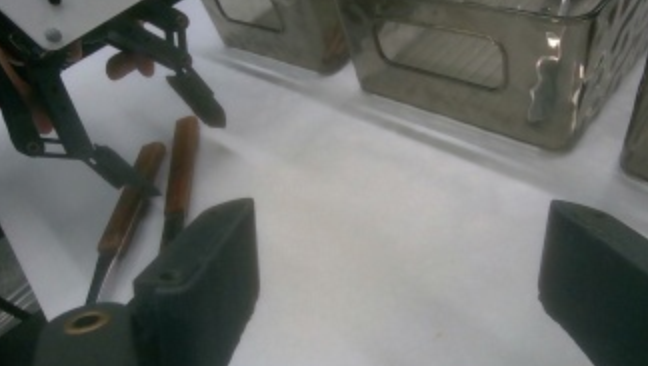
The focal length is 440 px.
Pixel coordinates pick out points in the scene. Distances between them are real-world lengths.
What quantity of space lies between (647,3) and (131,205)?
30.9cm

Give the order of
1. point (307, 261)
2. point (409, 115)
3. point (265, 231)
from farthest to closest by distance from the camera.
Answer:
point (409, 115), point (265, 231), point (307, 261)

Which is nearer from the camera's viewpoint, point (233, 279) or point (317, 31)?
point (233, 279)

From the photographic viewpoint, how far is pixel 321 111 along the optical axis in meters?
0.307

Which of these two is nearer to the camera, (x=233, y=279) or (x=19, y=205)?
(x=233, y=279)

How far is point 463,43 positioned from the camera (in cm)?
29.4

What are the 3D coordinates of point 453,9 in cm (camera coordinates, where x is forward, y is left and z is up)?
(20.2, -6.1, 8.2)

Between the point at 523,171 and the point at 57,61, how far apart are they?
0.793 ft

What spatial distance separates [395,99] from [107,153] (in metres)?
0.174

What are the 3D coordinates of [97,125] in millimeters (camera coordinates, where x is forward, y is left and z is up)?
(388, 193, 49)

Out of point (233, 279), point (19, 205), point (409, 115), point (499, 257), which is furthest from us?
point (19, 205)

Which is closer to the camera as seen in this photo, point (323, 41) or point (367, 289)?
point (367, 289)

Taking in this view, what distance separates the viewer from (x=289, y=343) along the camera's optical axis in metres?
0.195

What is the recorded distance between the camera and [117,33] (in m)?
0.243

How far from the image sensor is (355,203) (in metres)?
0.240

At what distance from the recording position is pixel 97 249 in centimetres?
27.9

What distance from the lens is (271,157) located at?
0.289 meters

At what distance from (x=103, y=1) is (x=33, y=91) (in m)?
0.061

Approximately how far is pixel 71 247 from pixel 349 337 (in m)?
0.200

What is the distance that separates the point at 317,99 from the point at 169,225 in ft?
0.439

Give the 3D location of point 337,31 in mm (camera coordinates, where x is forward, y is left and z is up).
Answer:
(322, -10, 111)

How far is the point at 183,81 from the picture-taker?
0.272 m

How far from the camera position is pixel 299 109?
0.316 metres
